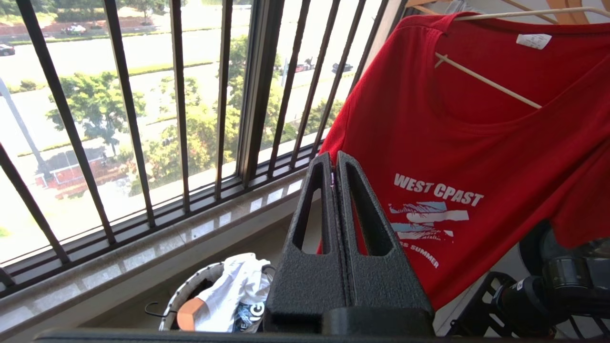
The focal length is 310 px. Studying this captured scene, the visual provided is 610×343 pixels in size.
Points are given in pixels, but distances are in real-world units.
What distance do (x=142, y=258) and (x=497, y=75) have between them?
1.285 m

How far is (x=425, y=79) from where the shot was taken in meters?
0.444

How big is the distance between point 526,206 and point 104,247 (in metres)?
1.300

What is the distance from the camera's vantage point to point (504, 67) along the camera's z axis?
0.424 meters

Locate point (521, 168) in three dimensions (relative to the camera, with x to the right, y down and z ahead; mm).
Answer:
(347, -13, 491)

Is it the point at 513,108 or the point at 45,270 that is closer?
the point at 513,108

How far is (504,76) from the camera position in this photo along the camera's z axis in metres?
0.429

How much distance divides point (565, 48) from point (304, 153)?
132.8 centimetres

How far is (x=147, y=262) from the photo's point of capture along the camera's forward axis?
1.212 m

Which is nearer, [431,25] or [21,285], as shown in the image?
[431,25]

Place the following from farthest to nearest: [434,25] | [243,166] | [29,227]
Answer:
[243,166] → [29,227] → [434,25]

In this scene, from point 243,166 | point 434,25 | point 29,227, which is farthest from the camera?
point 243,166

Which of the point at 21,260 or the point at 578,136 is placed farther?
the point at 21,260

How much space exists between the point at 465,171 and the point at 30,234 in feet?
4.074

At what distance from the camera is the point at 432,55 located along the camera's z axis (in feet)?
1.392

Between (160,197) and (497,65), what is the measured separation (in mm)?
1173

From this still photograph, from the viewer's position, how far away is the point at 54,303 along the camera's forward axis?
1.054 metres

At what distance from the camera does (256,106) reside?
124.1 centimetres

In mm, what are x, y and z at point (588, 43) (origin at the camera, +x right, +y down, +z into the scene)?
(358, -167, 388)

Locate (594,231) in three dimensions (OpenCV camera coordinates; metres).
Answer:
(0.460, 0.086, 0.487)

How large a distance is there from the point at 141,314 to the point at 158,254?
27.6cm

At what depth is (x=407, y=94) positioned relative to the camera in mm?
467

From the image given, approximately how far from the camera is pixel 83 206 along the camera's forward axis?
1036 millimetres
